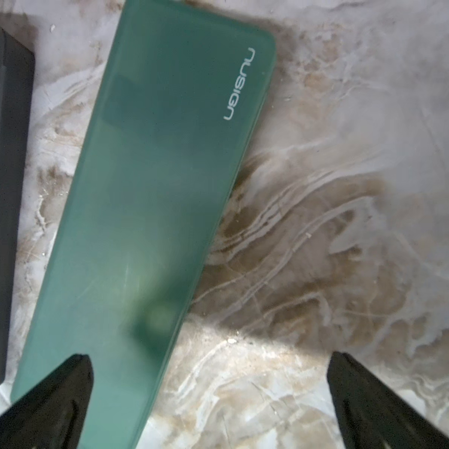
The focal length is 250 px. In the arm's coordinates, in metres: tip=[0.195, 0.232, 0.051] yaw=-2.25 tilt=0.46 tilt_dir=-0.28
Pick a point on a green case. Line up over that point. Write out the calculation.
Green case: at (191, 63)
Going straight down, the gripper lands at: (227, 322)
Error right in the picture ~ -0.012 m
Error up in the picture ~ 0.111 m
Picture right, in the arm's axes = (cos(yaw), sin(yaw)) = (cos(-2.25), sin(-2.25)) = (-0.628, -0.778)
Picture up, in the arm's axes = (-sin(yaw), cos(yaw)) = (0.778, -0.628)
Move = error right * picture right + error up * picture up = -0.012 * (-0.628, -0.778) + 0.111 * (0.778, -0.628) = (0.094, -0.060) m
New position = tip + move = (0.195, 0.232) + (0.094, -0.060) = (0.289, 0.172) m
Length of the move = sqrt(0.094**2 + (-0.060)**2) = 0.112 m
Lined up already (within 0.02 m)? 0.112 >= 0.02, so no
